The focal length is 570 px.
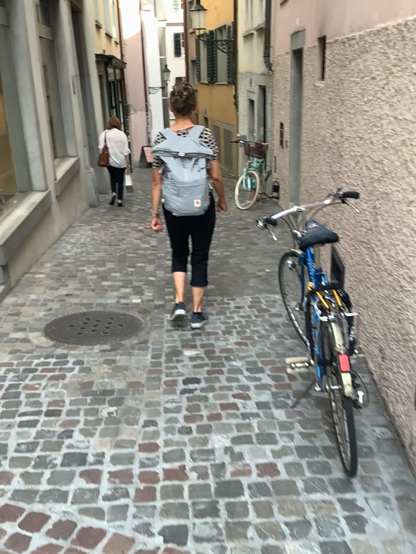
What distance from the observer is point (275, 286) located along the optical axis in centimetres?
462

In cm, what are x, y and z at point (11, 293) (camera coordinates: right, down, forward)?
(-158, 14, 451)

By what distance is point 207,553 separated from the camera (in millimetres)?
1861

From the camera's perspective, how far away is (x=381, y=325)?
270cm

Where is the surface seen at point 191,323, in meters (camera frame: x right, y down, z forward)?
(-0.12, 0.32, 3.88)

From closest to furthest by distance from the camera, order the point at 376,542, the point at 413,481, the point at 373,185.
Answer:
the point at 376,542 < the point at 413,481 < the point at 373,185

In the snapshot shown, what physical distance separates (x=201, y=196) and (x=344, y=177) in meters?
1.00

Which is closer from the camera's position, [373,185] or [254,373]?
[373,185]

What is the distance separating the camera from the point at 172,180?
11.4 feet

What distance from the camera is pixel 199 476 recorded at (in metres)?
2.24

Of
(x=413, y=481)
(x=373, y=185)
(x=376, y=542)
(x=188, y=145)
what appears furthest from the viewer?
(x=188, y=145)

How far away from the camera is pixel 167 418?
8.76 feet

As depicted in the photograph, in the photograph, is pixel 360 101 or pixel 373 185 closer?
pixel 373 185

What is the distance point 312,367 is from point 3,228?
137 inches

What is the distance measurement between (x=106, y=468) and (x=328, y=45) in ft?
11.0

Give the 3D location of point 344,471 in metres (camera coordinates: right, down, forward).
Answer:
(0.55, 0.78, 2.28)

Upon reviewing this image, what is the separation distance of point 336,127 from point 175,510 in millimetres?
2931

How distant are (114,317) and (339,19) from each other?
256 cm

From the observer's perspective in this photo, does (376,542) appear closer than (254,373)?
Yes

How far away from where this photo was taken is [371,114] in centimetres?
295

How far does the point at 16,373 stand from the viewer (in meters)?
3.10

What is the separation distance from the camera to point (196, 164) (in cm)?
351

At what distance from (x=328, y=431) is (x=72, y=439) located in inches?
44.7
